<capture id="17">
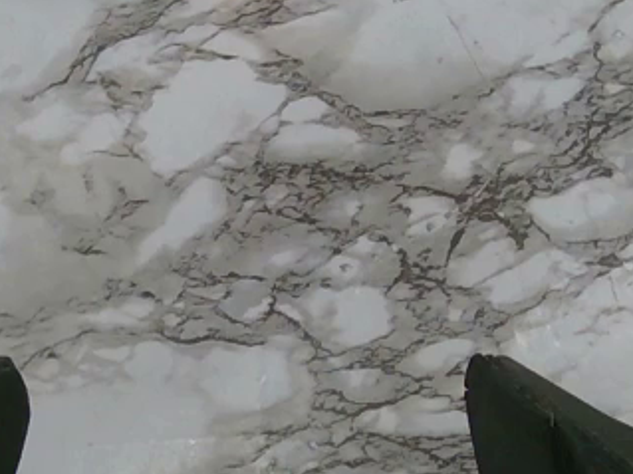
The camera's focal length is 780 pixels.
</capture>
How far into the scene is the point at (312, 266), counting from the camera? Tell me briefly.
280 mm or so.
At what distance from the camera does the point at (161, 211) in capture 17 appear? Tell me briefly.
288 mm from the camera.
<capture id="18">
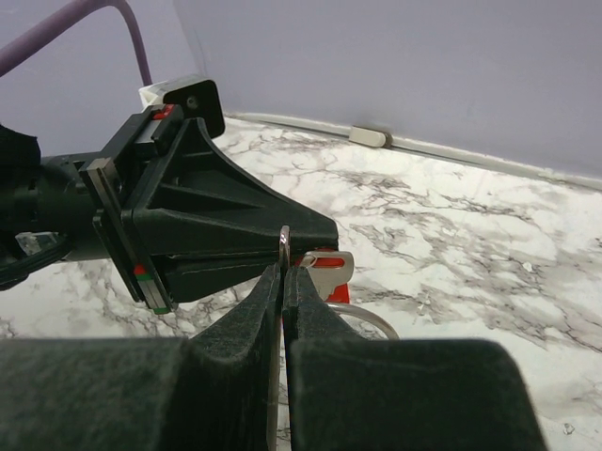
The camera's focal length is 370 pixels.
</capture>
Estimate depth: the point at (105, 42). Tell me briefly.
It's 570 mm away.
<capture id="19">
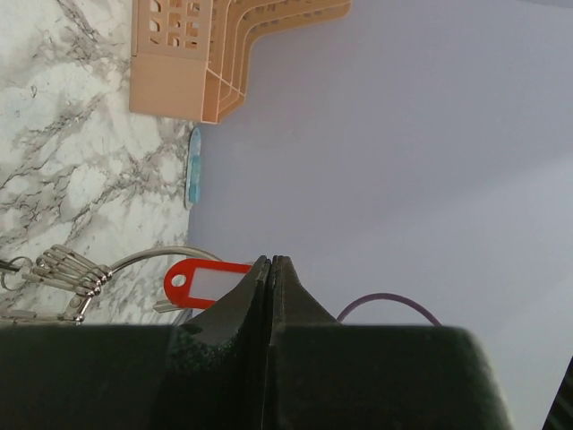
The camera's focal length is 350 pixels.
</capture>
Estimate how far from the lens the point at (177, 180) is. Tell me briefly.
Close to 640 mm.
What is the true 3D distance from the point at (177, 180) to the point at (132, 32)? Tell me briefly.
Close to 283 mm.
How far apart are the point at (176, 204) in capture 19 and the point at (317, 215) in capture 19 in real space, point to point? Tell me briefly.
The distance is about 297 mm.
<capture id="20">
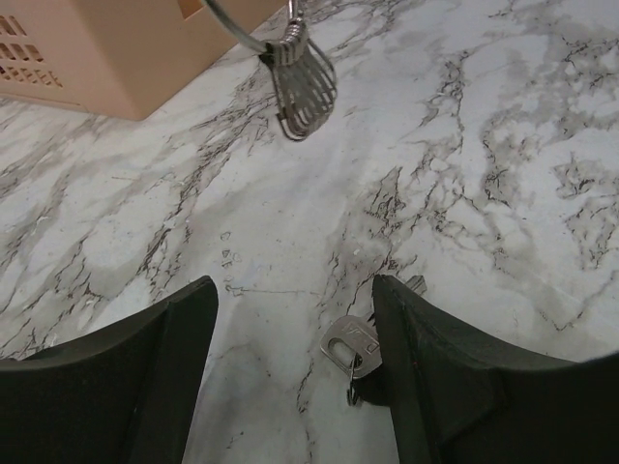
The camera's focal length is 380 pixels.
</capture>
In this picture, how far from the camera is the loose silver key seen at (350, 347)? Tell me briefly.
The camera is 144 mm from the loose silver key seen at (350, 347).
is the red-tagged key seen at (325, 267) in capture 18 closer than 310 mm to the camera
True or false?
True
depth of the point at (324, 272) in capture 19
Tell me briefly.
Estimated at 794 mm.
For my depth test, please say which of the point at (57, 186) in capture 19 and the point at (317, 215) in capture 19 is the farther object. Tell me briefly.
That's the point at (317, 215) in capture 19.
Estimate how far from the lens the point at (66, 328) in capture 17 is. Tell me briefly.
Somewhere near 276 mm.
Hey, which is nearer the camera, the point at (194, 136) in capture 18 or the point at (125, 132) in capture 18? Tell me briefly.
Should be the point at (125, 132) in capture 18.
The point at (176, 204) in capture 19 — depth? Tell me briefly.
About 654 mm from the camera.
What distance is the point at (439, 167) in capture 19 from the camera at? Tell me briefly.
About 734 mm.
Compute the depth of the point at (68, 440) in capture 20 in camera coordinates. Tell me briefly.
61 mm, roughly.
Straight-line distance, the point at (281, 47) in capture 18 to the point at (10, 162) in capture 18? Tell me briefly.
My estimate is 502 mm.
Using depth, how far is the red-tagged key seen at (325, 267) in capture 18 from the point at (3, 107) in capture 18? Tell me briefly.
Somewhere around 550 mm.
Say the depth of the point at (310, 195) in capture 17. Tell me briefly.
The camera is 288 mm from the point at (310, 195) in capture 17.
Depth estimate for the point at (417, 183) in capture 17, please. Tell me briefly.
Roughly 288 mm.
